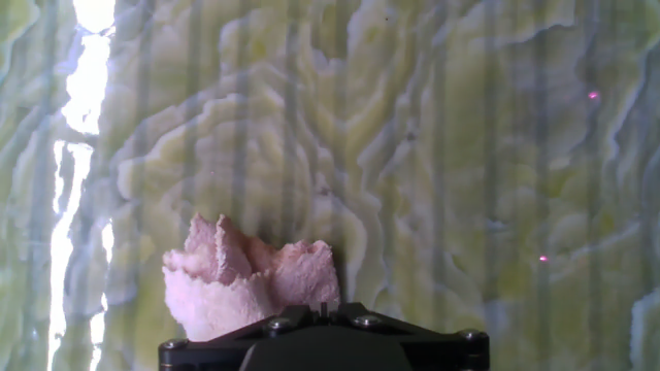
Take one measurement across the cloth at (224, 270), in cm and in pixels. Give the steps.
Actual size ≈ 11.6 cm
Opposite edges: (165, 287), (324, 242)
Size in pixels = √((324 - 165)² + (287 - 242)²) = 165 px
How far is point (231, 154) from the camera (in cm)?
37.2
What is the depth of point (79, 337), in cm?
36.2
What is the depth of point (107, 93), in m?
0.38
